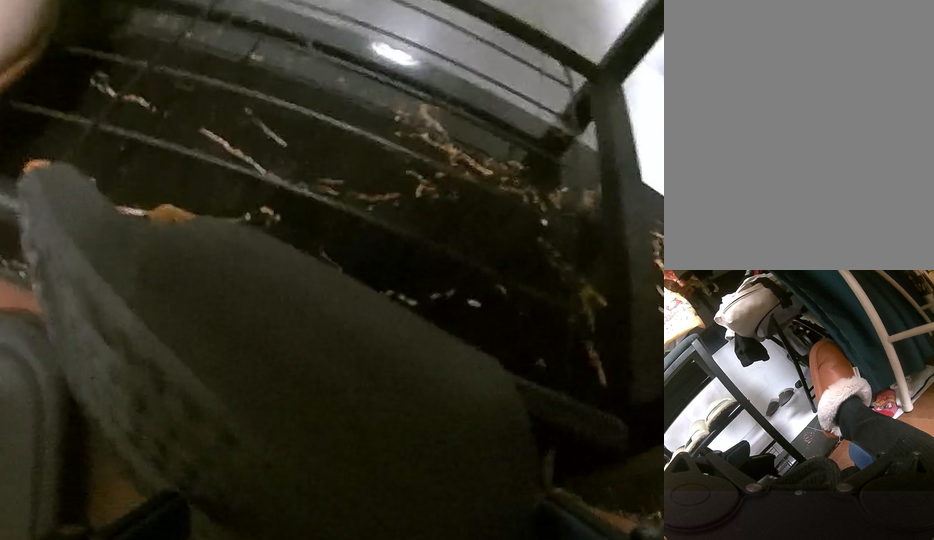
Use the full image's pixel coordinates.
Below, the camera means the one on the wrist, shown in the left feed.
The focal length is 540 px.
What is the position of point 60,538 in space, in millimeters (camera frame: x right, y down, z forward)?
(-52, 47, 81)

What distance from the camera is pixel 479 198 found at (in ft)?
1.01

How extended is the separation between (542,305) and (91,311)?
9.35 inches

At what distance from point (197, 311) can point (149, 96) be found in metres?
0.23

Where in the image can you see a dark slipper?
(297,385)

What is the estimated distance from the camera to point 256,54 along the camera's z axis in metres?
0.33

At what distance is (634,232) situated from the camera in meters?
0.24

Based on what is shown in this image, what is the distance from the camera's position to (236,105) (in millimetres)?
299

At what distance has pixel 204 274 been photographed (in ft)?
0.35

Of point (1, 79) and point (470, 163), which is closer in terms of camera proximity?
point (1, 79)

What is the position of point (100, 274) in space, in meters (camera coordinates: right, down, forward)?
(-0.047, -0.001, 0.102)

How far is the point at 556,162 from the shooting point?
0.35 meters

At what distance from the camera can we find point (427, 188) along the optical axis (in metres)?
0.30

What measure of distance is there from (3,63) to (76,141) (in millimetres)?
70

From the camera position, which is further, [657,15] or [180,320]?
[657,15]

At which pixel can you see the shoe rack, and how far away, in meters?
(614,120), 0.311 meters

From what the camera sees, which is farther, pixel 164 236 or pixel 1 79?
pixel 1 79

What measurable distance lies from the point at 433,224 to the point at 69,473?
21.4 centimetres

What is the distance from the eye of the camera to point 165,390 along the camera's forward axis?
0.10 metres
